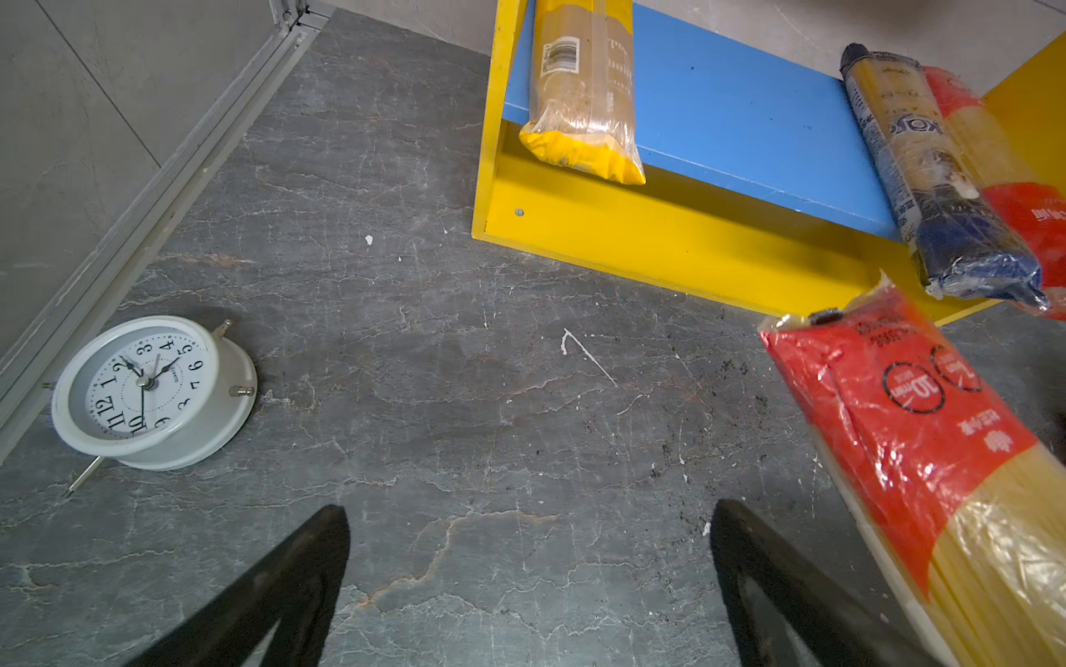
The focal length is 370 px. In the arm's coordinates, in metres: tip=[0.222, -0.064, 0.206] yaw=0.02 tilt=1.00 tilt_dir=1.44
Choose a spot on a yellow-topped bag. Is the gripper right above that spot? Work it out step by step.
Yellow-topped bag: at (579, 133)
Where the gripper would land: (466, 539)
Gap right in the image ~ 0.037 m
Gap up in the image ~ 0.190 m
Image right, in the arm's axes = (cos(yaw), sin(yaw)) = (cos(0.02), sin(0.02)) = (1.000, 0.020)
Image up, in the arm's axes = (-sin(yaw), cos(yaw)) = (-0.020, 1.000)
Move = gap right * image right + gap up * image up = 0.037 * (1.000, 0.020) + 0.190 * (-0.020, 1.000) = (0.033, 0.191) m
Goal = tip + move = (0.222, -0.064) + (0.033, 0.191) = (0.255, 0.127) m
Distance to move = sqrt(0.033**2 + 0.191**2) = 0.194 m
Lined up (within 0.02 m)? 0.194 >= 0.02, so no
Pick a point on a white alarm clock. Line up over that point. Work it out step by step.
White alarm clock: at (153, 397)
Where the gripper would land: (466, 539)
Gap right in the image ~ -0.196 m
Gap up in the image ~ 0.072 m
Image right, in the arm's axes = (cos(yaw), sin(yaw)) = (cos(0.02), sin(0.02)) = (1.000, 0.020)
Image up, in the arm's axes = (-sin(yaw), cos(yaw)) = (-0.020, 1.000)
Move = gap right * image right + gap up * image up = -0.196 * (1.000, 0.020) + 0.072 * (-0.020, 1.000) = (-0.197, 0.068) m
Goal = tip + move = (0.222, -0.064) + (-0.197, 0.068) = (0.025, 0.004) m
Distance to move = sqrt((-0.197)**2 + 0.068**2) = 0.208 m
Already lined up (within 0.02 m)? 0.208 >= 0.02, so no
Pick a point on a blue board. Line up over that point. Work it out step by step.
Blue board: at (745, 121)
Where the gripper would land: (466, 539)
Gap right in the image ~ 0.203 m
Gap up in the image ~ 0.287 m
Image right, in the arm's axes = (cos(yaw), sin(yaw)) = (cos(0.02), sin(0.02)) = (1.000, 0.020)
Image up, in the arm's axes = (-sin(yaw), cos(yaw)) = (-0.020, 1.000)
Move = gap right * image right + gap up * image up = 0.203 * (1.000, 0.020) + 0.287 * (-0.020, 1.000) = (0.197, 0.291) m
Goal = tip + move = (0.222, -0.064) + (0.197, 0.291) = (0.419, 0.227) m
Distance to move = sqrt(0.197**2 + 0.291**2) = 0.351 m
Already lined up (within 0.02 m)? 0.351 >= 0.02, so no
